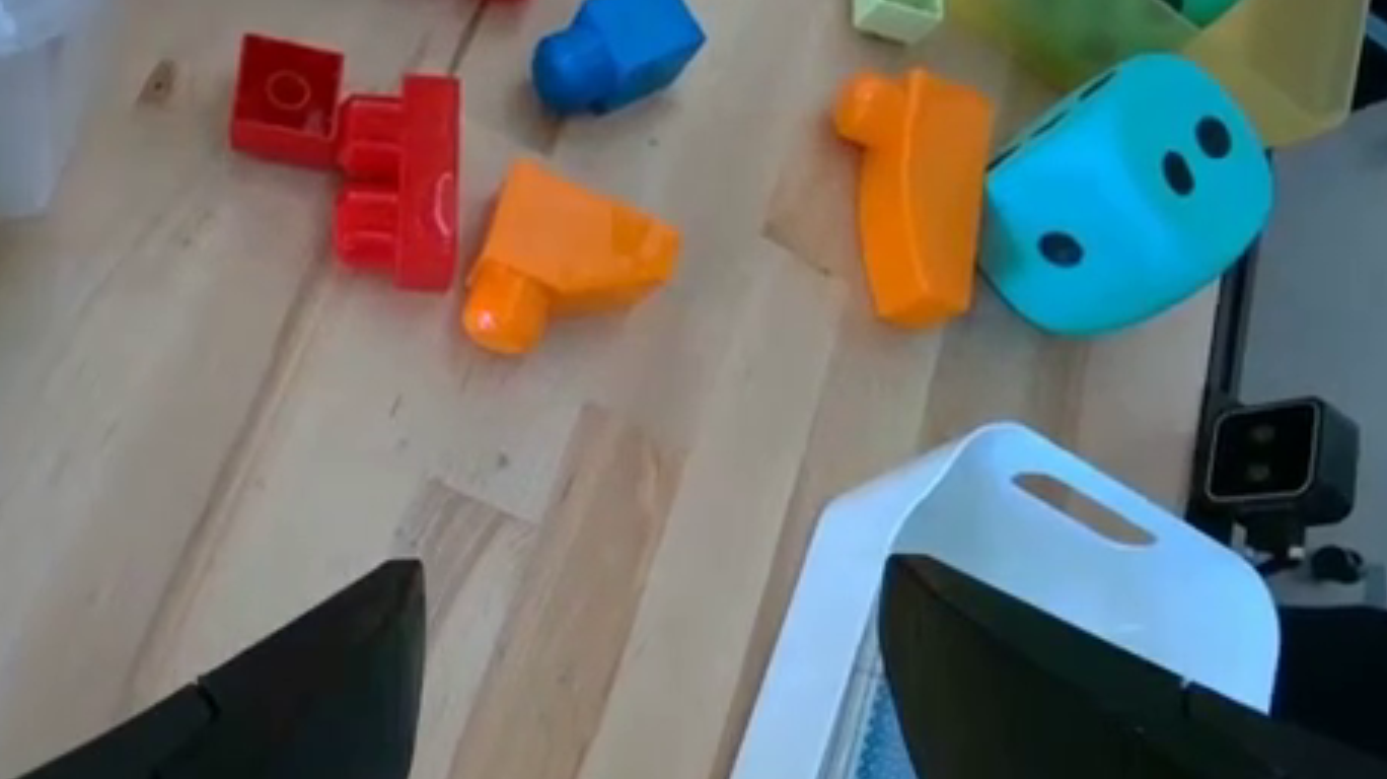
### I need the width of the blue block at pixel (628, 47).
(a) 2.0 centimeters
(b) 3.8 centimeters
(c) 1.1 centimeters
b

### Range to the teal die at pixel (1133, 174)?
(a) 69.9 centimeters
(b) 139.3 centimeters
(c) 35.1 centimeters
c

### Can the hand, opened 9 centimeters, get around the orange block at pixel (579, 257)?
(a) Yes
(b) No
a

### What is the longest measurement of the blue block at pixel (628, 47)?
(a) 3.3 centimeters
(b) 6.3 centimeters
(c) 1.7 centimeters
b

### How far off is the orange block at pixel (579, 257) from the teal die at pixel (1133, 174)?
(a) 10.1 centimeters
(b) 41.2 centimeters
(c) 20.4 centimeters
c

